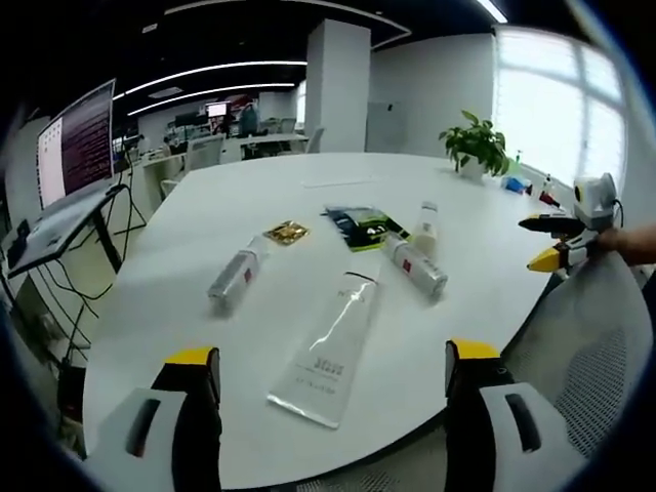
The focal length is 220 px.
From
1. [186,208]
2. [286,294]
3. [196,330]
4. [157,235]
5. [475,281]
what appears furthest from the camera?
[186,208]

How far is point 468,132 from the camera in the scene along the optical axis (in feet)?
2.647

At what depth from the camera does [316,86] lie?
248.2 cm

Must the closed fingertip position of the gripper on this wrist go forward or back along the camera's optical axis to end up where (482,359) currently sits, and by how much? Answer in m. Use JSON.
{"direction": "back", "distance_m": 0.054}

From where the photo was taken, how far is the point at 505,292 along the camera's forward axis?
9.99 inches

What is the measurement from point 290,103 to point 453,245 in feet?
21.546

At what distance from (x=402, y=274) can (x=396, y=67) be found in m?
3.927

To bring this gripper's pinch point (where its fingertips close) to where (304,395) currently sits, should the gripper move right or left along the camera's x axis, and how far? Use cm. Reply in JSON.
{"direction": "left", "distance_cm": 2.1}

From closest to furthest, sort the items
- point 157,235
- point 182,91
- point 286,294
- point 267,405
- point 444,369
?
point 267,405, point 444,369, point 286,294, point 157,235, point 182,91

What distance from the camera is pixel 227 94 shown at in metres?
4.386

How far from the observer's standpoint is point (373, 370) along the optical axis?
174 millimetres

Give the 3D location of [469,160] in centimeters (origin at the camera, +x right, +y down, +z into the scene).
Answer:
(67.0, -42.0, 84.9)

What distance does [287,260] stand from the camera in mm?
311

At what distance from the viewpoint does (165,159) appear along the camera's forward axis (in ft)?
5.615

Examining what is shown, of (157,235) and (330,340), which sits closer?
(330,340)

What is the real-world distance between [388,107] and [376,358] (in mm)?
3883

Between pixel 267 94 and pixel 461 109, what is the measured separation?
519.3cm

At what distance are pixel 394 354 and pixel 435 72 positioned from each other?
3469 millimetres

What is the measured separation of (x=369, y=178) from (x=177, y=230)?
599 mm

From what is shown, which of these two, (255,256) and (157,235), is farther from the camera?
(157,235)

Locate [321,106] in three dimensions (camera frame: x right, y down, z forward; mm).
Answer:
(-156, -1910, 2520)

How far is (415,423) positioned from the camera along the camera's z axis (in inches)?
4.96

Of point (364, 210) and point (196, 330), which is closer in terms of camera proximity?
point (196, 330)

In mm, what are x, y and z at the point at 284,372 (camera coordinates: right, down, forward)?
(-44, 113, 169)

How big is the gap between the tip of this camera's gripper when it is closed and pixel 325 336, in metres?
0.070

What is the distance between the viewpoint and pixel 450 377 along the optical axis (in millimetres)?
75

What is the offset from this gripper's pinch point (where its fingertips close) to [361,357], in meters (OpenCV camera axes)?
(0.030, 0.055, 0.063)
